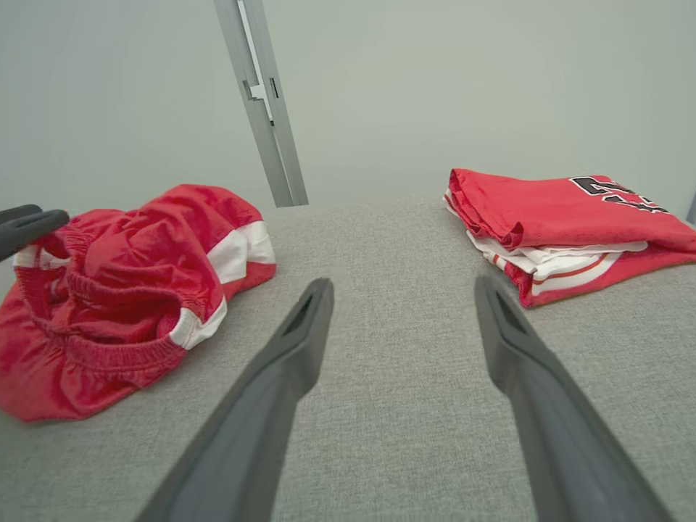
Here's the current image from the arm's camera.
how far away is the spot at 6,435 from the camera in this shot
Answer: 24.5 cm
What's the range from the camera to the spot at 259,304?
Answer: 30.7 cm
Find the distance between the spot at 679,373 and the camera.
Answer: 19.5 cm
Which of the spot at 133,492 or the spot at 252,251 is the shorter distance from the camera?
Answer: the spot at 133,492
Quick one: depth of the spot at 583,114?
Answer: 67.7 cm
